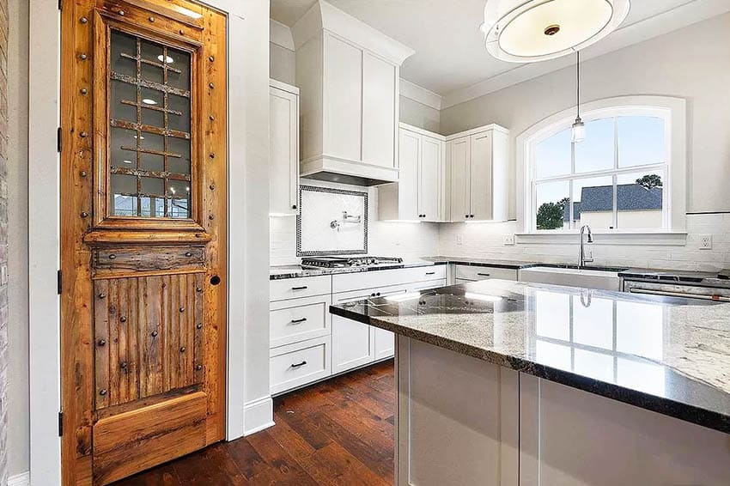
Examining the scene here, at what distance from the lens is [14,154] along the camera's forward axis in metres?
1.61

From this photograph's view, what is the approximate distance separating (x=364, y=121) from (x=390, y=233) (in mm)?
1429

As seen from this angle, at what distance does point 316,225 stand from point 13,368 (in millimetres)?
2404

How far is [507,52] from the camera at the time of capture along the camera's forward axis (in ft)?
5.22

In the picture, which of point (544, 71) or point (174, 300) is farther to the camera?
point (544, 71)

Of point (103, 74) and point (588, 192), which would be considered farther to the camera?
point (588, 192)

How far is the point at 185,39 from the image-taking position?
2.03 m

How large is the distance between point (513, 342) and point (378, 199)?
3.36 m

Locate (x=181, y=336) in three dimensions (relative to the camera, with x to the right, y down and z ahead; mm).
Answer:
(-1030, 524, 2035)

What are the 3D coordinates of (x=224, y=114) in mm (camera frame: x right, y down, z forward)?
(-844, -772, 2178)

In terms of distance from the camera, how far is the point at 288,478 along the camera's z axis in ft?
6.01

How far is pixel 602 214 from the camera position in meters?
3.64

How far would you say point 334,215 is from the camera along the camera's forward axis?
379 cm

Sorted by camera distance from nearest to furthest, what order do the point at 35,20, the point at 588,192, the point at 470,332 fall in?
the point at 470,332 < the point at 35,20 < the point at 588,192

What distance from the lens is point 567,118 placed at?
381 centimetres

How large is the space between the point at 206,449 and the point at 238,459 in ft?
0.81

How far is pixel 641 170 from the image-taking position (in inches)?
134

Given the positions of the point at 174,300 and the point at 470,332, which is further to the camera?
the point at 174,300

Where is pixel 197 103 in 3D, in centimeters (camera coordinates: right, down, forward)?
(-97, -80, 209)

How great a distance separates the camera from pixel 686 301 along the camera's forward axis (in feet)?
4.80

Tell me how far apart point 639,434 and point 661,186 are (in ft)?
10.9

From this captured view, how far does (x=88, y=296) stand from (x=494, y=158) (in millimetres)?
3866

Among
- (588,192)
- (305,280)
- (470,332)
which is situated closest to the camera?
(470,332)
